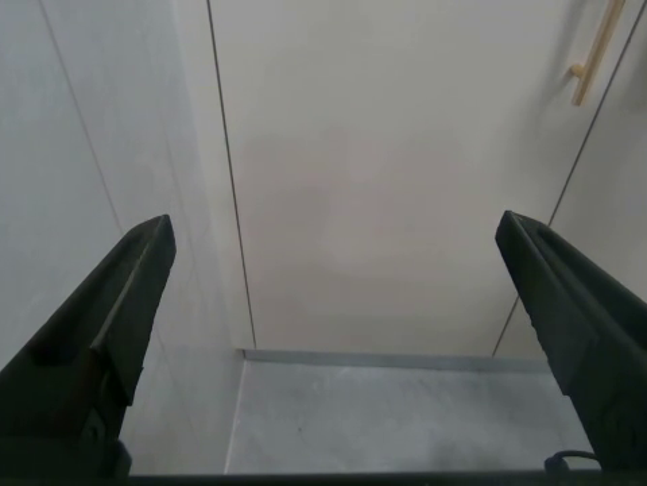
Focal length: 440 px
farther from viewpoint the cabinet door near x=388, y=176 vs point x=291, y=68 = cabinet door near x=388, y=176
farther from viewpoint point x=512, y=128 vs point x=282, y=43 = point x=512, y=128
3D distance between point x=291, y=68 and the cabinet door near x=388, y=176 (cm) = 16.5
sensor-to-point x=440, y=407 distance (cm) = 77.2
